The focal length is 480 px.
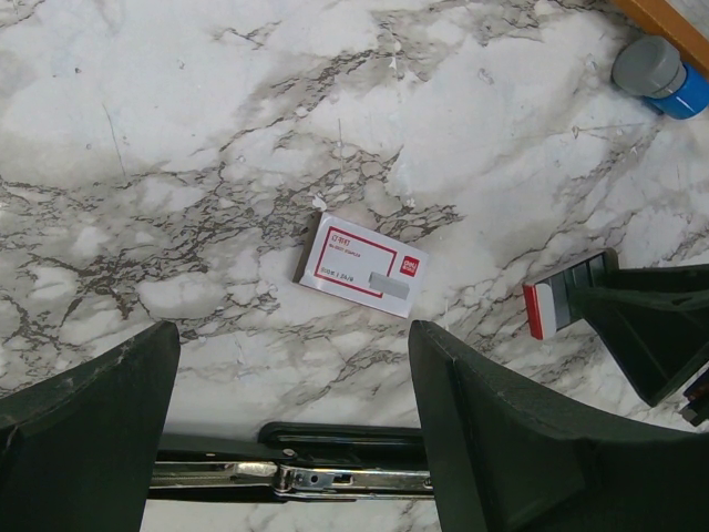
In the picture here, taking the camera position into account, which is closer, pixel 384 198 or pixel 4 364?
pixel 4 364

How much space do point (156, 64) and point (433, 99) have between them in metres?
0.148

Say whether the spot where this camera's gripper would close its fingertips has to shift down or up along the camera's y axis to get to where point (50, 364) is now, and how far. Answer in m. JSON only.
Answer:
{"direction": "down", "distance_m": 0.024}

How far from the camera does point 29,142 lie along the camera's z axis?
0.192 m

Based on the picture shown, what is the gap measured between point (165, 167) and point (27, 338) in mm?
98

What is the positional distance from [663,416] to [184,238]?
0.396 metres

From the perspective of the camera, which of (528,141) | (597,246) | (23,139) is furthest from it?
(597,246)

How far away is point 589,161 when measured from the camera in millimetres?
332

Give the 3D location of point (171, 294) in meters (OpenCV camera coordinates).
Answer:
(-0.088, 0.014, 0.224)

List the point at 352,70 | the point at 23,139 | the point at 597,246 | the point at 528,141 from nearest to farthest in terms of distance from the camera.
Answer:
the point at 23,139 → the point at 352,70 → the point at 528,141 → the point at 597,246

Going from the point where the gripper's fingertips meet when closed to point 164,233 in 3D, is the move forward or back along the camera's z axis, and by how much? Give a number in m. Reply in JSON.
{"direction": "forward", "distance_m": 0.072}

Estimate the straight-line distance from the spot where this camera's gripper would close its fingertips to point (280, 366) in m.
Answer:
0.112

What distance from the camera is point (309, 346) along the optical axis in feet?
0.849

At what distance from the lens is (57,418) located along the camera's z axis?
0.073m

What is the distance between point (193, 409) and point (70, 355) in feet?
0.209

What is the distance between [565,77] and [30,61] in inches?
11.70

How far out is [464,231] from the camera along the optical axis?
294mm

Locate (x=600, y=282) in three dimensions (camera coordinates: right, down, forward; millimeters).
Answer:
(166, 11, 335)

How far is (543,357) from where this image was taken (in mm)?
335

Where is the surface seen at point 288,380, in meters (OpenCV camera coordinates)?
(-0.036, 0.062, 0.256)

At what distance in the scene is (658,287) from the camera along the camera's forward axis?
0.304 metres

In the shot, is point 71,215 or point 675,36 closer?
point 71,215

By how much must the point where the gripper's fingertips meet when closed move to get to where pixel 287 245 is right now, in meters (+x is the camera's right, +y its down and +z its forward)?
(-0.017, -0.031, 0.099)

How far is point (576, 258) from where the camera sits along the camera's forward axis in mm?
336

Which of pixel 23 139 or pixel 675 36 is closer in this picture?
pixel 23 139

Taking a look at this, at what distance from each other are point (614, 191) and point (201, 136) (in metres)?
0.280

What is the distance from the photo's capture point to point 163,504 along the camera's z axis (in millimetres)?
234
